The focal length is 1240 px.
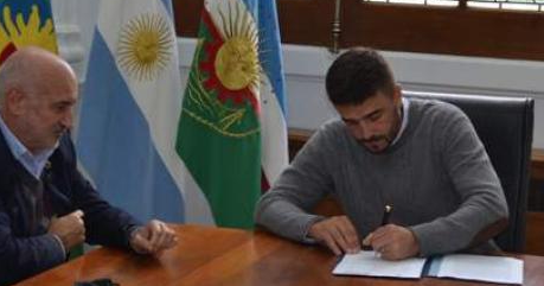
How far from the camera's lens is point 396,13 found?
16.4 feet

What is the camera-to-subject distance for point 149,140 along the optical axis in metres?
4.61

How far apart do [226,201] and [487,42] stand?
1.23 metres

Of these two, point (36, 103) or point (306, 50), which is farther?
point (306, 50)

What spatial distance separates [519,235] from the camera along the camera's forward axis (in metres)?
3.36

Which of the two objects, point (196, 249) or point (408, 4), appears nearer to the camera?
point (196, 249)

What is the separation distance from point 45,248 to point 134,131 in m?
1.77

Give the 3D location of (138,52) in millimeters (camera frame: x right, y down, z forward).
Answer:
(-491, -331, 4579)

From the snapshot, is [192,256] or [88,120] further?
[88,120]

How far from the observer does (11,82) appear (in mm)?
2995

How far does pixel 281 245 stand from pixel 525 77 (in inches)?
78.8

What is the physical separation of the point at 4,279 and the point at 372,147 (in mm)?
1054

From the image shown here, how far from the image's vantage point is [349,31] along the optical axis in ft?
16.6

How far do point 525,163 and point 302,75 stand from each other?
182cm

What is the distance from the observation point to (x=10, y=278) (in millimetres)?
2747

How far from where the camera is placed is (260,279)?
277 centimetres

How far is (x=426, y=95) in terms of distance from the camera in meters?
3.50

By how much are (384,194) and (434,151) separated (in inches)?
6.9

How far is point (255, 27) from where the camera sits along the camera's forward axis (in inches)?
181

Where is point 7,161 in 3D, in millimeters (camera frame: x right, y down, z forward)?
(-609, 44, 2888)

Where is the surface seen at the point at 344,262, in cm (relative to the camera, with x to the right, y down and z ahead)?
(17, 28, 292)
